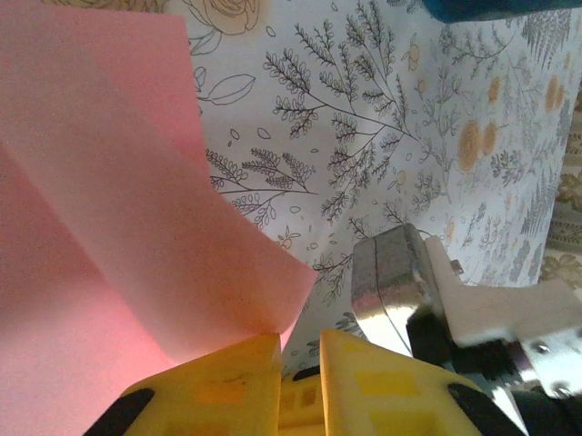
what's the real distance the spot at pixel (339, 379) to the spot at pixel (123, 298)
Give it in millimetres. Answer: ~72 mm
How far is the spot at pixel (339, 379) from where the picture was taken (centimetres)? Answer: The camera is 6.6 cm from the spot at pixel (339, 379).
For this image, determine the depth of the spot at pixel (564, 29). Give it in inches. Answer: I'd estimate 15.0 in.
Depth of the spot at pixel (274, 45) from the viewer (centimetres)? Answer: I'd say 13.2 cm.
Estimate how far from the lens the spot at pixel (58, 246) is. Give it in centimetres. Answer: It's 9.2 cm away.
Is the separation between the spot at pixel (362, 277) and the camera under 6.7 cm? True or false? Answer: false
